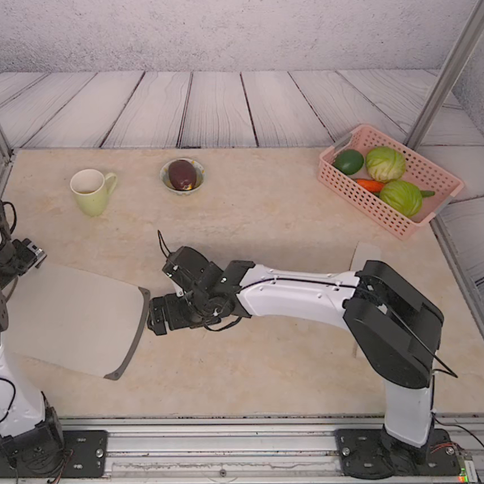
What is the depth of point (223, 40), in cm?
101.6
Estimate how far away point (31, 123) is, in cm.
120.6
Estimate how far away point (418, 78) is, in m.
1.09
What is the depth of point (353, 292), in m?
0.51
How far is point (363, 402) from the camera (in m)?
0.81
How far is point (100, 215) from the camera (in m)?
1.09
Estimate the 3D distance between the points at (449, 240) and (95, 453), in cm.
95.4
